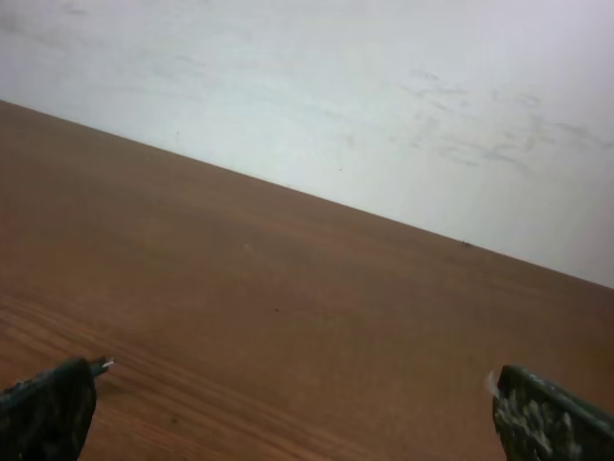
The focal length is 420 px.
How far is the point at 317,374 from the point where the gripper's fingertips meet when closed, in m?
0.251

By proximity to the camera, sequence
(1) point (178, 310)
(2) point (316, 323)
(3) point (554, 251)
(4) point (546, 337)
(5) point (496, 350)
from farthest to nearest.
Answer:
1. (3) point (554, 251)
2. (4) point (546, 337)
3. (5) point (496, 350)
4. (2) point (316, 323)
5. (1) point (178, 310)

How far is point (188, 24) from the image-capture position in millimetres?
585

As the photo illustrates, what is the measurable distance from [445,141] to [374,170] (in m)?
0.105

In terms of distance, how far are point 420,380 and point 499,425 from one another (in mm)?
275

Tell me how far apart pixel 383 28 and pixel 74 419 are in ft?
1.825

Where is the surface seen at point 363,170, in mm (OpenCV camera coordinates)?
(83, -87, 612)

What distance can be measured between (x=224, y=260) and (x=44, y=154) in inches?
13.14

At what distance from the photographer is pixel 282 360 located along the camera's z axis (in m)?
0.338

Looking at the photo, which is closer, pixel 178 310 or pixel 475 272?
pixel 178 310

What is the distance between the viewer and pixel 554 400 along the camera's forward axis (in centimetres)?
7.6

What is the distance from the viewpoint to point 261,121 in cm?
61.7

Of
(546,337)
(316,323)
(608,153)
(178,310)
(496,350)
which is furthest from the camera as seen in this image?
(608,153)

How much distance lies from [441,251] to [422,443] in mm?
323

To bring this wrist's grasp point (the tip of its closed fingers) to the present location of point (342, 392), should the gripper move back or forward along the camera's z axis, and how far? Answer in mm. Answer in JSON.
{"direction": "forward", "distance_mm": 228}

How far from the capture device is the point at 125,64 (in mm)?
631

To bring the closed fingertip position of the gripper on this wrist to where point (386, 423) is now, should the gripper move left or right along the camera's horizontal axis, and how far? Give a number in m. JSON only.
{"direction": "right", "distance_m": 0.061}

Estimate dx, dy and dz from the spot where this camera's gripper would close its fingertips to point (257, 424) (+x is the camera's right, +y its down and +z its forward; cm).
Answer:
(-3.1, 9.7, 18.7)

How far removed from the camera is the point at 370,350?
0.371 m

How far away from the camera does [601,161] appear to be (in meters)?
0.536

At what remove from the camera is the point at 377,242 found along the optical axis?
55.8 centimetres

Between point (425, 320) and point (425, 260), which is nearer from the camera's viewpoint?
point (425, 320)

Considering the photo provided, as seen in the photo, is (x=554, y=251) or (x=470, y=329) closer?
(x=470, y=329)

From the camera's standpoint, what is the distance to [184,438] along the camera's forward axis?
261 millimetres

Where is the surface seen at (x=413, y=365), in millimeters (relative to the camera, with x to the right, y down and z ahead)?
(94, 119, 367)

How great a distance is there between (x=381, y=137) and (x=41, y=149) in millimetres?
481

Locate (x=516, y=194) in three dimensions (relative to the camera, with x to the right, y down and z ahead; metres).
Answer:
(0.288, -0.050, 0.576)
